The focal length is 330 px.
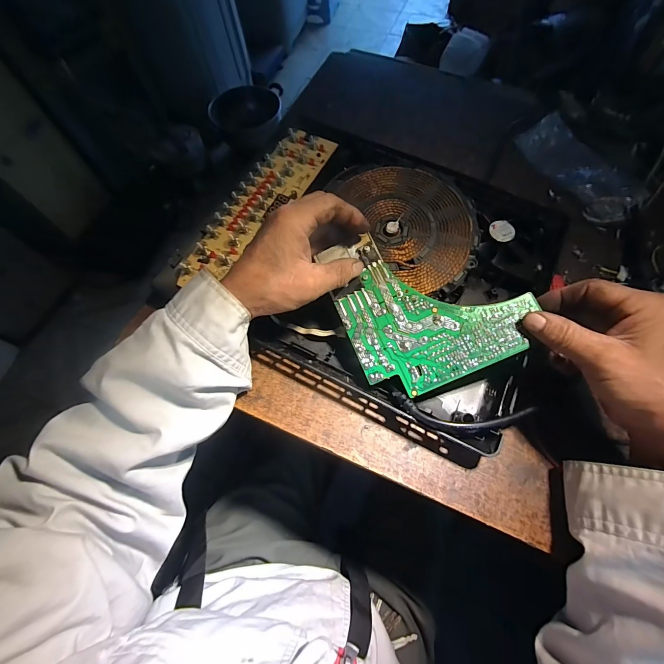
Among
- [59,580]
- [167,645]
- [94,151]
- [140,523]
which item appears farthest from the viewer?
[94,151]

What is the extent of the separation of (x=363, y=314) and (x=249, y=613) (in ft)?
1.232

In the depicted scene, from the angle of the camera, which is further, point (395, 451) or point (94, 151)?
point (94, 151)

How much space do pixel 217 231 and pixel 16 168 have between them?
3.817 feet

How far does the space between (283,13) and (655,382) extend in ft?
8.428

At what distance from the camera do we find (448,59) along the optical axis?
157.8 centimetres

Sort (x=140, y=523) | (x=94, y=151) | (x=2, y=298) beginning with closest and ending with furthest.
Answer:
(x=140, y=523) → (x=2, y=298) → (x=94, y=151)

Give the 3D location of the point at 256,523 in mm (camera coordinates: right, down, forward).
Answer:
(-119, 302, 509)

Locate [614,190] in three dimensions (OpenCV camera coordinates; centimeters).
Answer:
(34.8, -17.4, 40.2)

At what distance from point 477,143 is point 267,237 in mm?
389

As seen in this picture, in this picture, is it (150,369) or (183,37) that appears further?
(183,37)

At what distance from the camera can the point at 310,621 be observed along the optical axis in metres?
0.372

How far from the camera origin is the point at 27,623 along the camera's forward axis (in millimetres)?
195

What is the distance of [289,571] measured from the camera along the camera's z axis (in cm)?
46.2

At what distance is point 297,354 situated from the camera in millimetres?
331

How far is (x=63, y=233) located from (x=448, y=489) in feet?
5.029

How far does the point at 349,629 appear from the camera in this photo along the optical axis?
376 mm

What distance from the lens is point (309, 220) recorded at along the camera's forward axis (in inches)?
10.75

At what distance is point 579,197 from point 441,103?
0.267 metres

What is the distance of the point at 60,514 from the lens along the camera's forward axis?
0.242 meters

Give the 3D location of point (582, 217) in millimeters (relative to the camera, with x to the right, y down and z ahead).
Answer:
(318, -144, 414)

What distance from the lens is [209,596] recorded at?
1.335 ft
